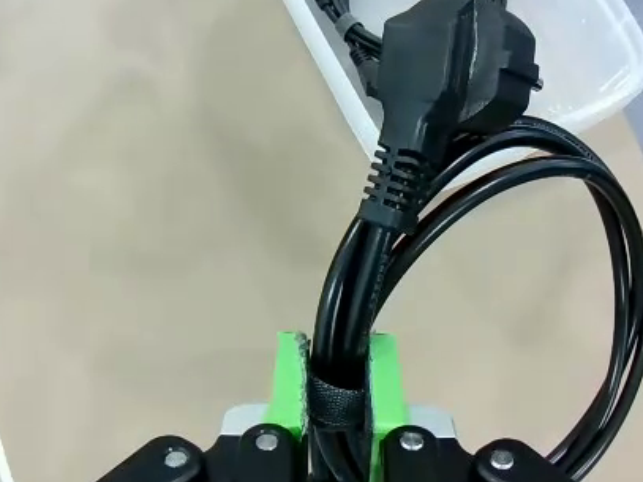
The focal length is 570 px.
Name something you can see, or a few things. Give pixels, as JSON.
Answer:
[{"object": "coiled black cable", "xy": [599, 296]}]

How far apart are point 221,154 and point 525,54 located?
35.0cm

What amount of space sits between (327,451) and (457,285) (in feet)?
0.97

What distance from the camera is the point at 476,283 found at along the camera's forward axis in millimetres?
421

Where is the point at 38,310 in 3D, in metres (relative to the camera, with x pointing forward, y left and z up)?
(0.437, 0.237, -0.060)

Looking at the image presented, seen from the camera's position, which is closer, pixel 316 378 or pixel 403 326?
pixel 316 378

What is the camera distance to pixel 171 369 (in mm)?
422

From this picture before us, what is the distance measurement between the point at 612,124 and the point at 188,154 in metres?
0.36

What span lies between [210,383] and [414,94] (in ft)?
1.12

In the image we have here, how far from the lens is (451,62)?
4.89 inches

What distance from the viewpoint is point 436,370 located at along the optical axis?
16.18 inches

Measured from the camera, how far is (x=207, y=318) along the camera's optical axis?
0.43 meters

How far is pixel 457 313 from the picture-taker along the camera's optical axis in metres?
0.42

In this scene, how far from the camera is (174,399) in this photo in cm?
41.8

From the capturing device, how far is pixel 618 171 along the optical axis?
0.43m

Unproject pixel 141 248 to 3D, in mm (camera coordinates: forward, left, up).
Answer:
(442, 144, -7)

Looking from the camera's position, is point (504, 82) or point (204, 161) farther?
point (204, 161)

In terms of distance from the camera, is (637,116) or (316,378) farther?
(637,116)
